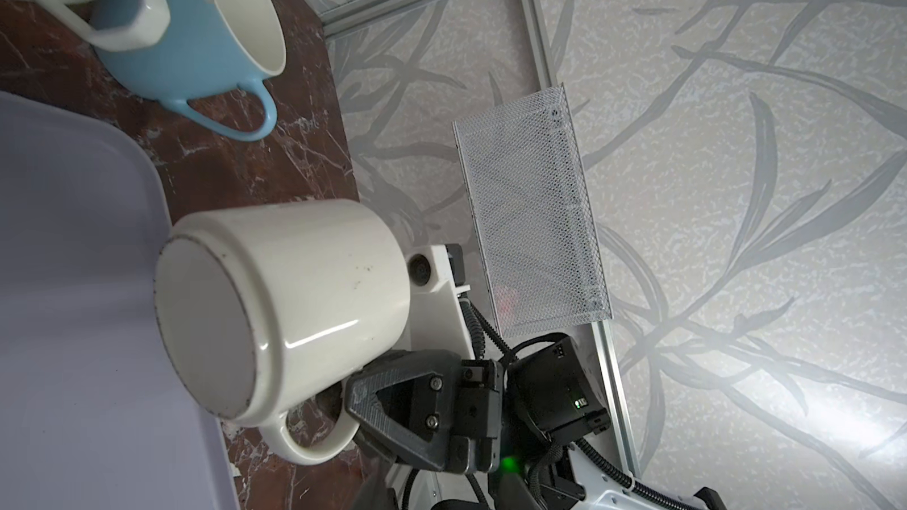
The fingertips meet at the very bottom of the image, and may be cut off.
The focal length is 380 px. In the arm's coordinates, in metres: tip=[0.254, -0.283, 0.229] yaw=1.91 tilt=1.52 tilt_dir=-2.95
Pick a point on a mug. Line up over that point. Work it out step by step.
Mug: at (280, 285)
Going straight down, the gripper lands: left of the image
Gap right in the image ~ -0.033 m, after correcting for the viewing angle (in raw pixels, the point is right of the landing spot)
Gap up in the image ~ 0.057 m
Image right, in the arm's axes = (cos(yaw), sin(yaw)) = (cos(1.91), sin(1.91)) = (-0.333, 0.943)
Image up, in the arm's axes = (-sin(yaw), cos(yaw)) = (-0.943, -0.333)
Move = gap right * image right + gap up * image up = -0.033 * (-0.333, 0.943) + 0.057 * (-0.943, -0.333) = (-0.043, -0.050) m
Target = tip + move = (0.254, -0.283) + (-0.043, -0.050) = (0.211, -0.333) m
Distance to move = sqrt((-0.043)**2 + (-0.050)**2) = 0.066 m
Lined up before the move (within 0.02 m)? 0.066 >= 0.02, so no
